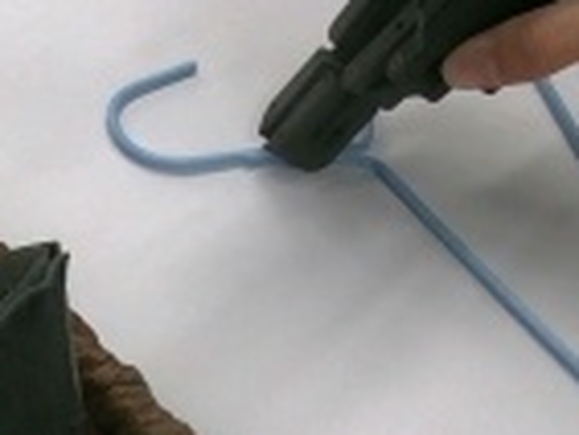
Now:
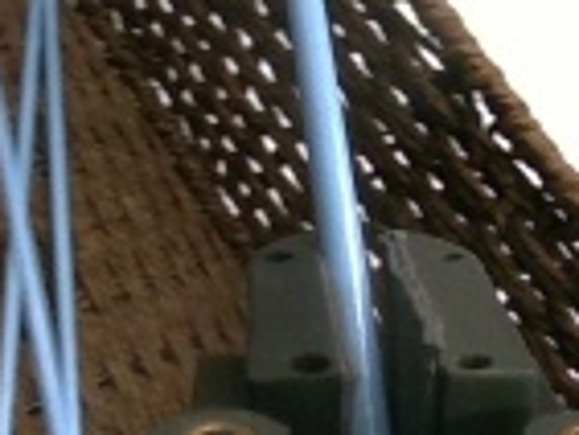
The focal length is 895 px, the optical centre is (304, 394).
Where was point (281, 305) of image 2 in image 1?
on the gripper
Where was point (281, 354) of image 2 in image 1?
on the gripper
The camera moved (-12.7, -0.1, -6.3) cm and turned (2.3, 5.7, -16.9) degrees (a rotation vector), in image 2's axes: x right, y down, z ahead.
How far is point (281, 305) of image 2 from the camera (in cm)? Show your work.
In image 1: it moves with the camera, so can't triangulate
Estimated depth ~ 10.1 cm
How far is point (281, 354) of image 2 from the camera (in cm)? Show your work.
In image 1: it moves with the camera, so can't triangulate
Estimated depth ~ 9.1 cm
